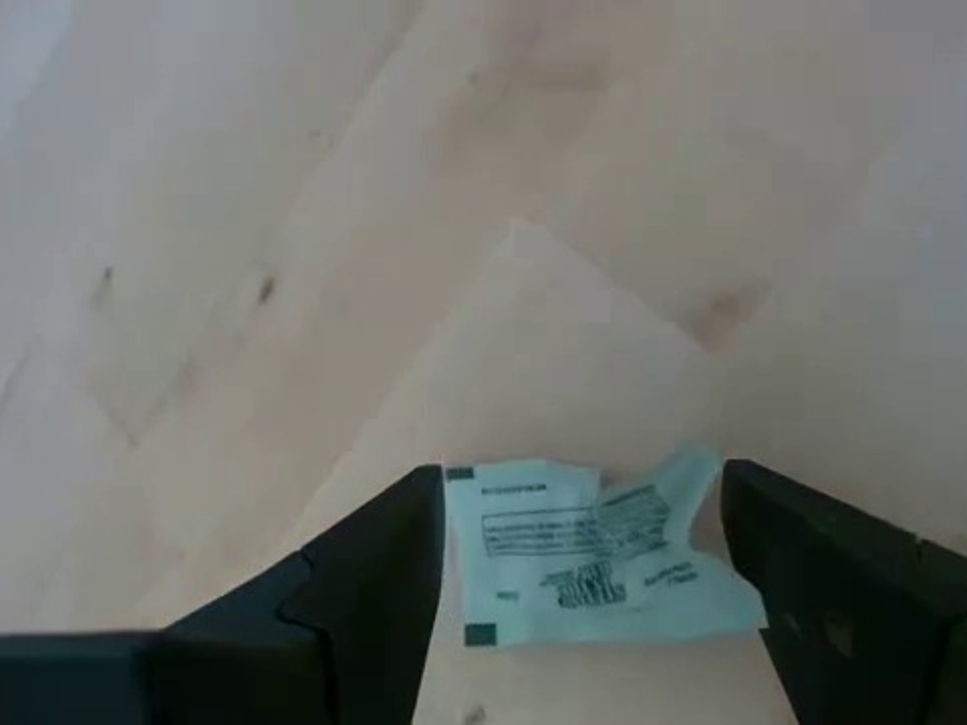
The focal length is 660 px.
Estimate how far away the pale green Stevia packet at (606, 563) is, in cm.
12.0
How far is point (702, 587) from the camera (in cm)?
11.3
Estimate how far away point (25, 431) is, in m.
0.181
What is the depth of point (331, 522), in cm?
14.5
